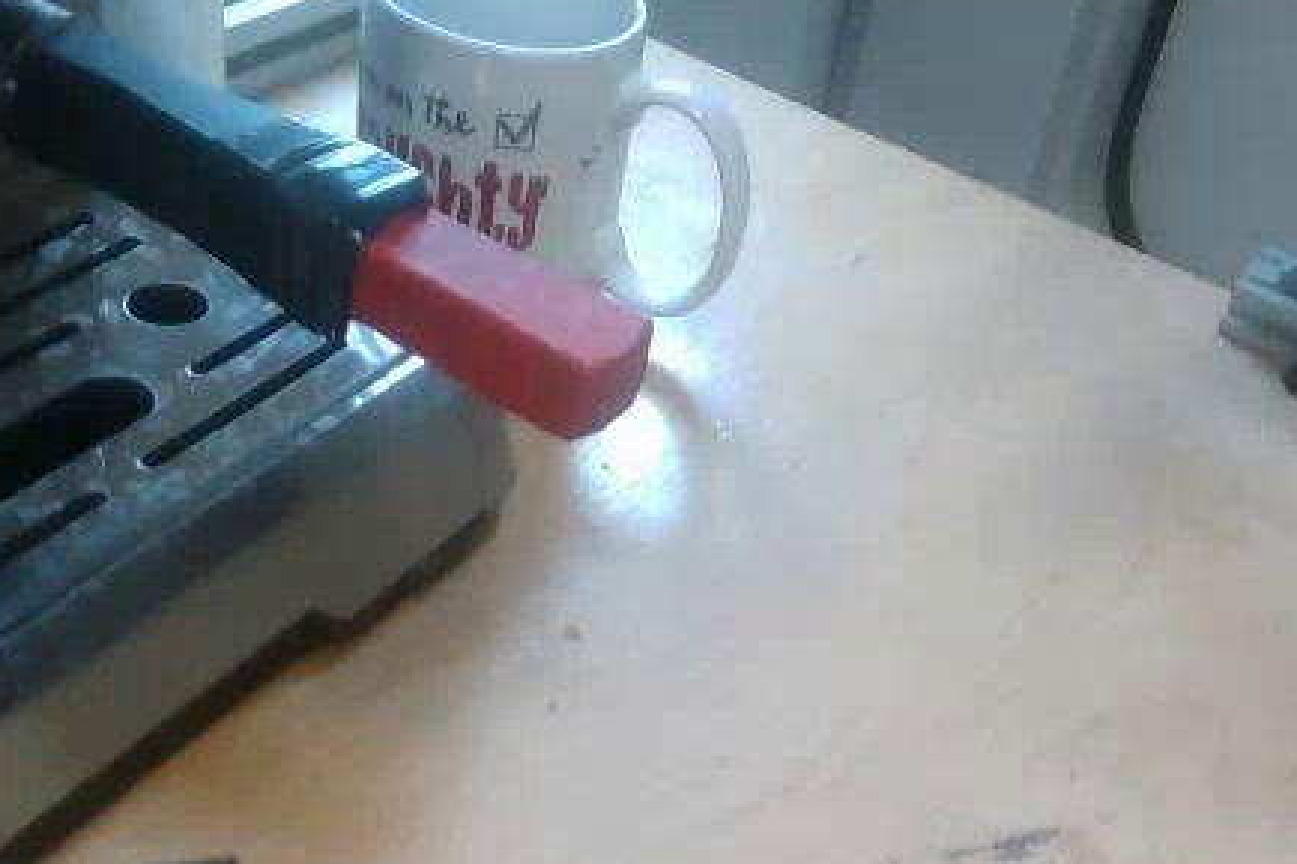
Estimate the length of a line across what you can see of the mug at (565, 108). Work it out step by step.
Real size ≈ 12.1 cm
Edges: (361, 6), (749, 200)
Size in pixels = sqrt((749 - 361)^2 + (200 - 6)^2) = 434 px
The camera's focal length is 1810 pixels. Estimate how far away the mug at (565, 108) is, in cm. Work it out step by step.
Depth = focal length * real size / size in pixels = 1810 * 12.1 / 434 = 50.5 cm
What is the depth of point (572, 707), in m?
0.44
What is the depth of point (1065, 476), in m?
0.56
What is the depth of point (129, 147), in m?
0.32
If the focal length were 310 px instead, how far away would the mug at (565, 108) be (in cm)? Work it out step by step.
Depth = focal length * real size / size in pixels = 310 * 12.1 / 434 = 8.6 cm
